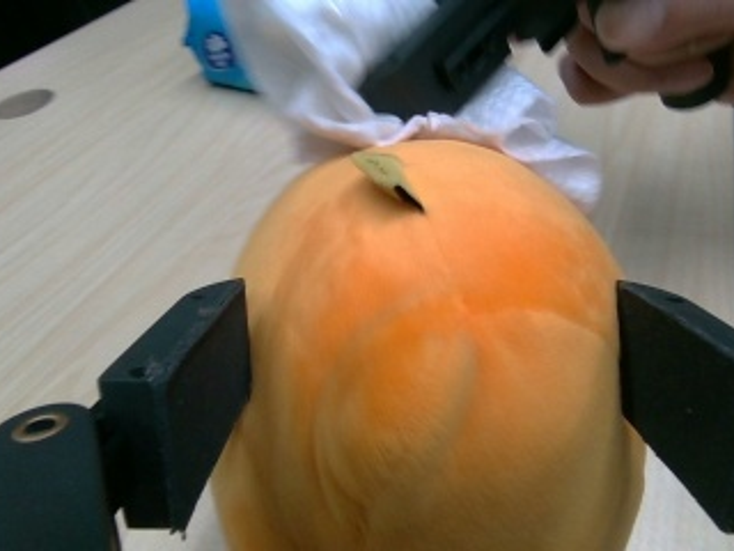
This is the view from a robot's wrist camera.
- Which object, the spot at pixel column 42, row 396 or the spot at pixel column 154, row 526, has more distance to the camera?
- the spot at pixel column 42, row 396
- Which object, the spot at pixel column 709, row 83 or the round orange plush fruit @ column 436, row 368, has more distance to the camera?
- the spot at pixel column 709, row 83
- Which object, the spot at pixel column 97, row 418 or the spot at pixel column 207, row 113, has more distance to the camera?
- the spot at pixel column 207, row 113
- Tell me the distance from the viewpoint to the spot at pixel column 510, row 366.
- 3.1 inches
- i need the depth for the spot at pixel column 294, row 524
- 3.4 inches
